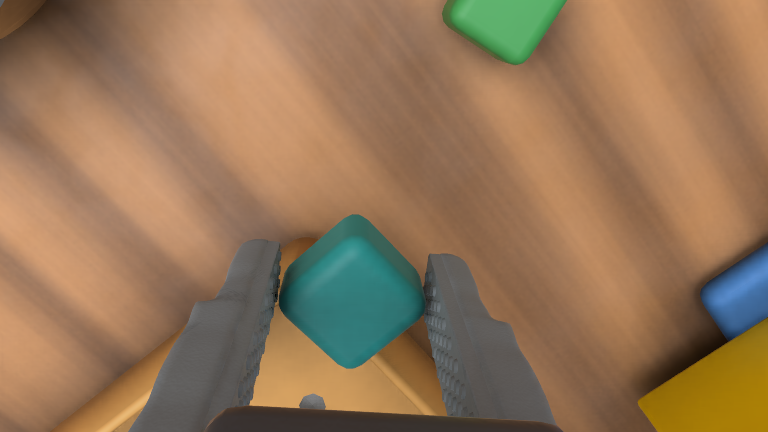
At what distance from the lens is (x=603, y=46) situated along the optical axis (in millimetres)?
203

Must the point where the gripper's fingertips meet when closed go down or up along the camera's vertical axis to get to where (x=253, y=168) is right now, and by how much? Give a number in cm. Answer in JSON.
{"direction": "up", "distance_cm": 3.4}

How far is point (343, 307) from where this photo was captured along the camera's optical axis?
14.4 cm

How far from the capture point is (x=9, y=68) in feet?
0.64

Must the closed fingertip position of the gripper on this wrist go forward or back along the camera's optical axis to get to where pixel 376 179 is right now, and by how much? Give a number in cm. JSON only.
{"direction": "forward", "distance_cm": 4.8}

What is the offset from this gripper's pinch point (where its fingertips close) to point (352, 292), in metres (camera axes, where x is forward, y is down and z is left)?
(-0.025, 0.002, -0.001)

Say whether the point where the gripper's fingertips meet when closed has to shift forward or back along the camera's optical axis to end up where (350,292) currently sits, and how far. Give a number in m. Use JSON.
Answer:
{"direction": "back", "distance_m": 0.025}

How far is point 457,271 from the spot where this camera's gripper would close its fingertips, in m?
0.03

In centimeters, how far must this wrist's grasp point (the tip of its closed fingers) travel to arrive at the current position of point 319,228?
5.6

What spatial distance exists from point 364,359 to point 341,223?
0.04 meters

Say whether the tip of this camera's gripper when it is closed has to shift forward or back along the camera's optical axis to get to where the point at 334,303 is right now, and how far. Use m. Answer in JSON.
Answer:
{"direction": "back", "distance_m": 0.024}

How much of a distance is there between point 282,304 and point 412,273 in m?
0.04

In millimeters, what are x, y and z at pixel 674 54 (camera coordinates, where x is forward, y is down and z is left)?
(206, -57, -103)

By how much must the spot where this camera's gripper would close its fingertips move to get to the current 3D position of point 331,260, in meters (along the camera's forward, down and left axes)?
(-0.026, -0.006, 0.004)

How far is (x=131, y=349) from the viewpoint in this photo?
23.4cm

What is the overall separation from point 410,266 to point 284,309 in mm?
37

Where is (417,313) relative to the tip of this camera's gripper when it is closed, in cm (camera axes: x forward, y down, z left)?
(-2.1, 0.8, -1.8)

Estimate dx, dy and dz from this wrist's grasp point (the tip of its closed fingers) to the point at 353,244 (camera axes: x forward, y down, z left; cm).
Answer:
(-2.7, -1.0, -0.2)

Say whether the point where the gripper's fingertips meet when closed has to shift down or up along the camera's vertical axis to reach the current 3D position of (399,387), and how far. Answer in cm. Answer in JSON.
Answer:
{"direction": "down", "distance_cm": 4.1}

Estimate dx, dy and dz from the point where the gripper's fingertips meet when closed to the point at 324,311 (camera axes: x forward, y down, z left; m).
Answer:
(-0.023, 0.007, 0.006)
